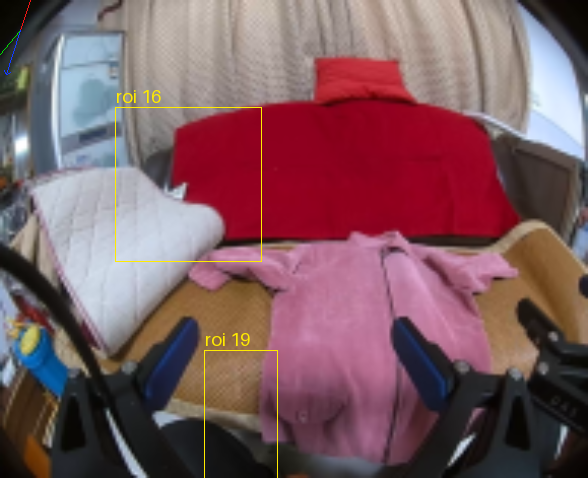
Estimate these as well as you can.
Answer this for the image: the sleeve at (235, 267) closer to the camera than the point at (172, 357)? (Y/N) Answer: N
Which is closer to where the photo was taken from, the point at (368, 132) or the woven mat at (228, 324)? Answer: the woven mat at (228, 324)
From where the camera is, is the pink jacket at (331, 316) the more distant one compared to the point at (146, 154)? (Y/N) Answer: N
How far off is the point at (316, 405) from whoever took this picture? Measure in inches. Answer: about 11.9 inches
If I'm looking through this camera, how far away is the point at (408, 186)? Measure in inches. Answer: about 27.2 inches
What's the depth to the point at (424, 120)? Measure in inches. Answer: about 26.5 inches
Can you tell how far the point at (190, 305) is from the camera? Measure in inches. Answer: about 19.3 inches
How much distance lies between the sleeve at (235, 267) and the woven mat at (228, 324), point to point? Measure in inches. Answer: about 5.7 inches
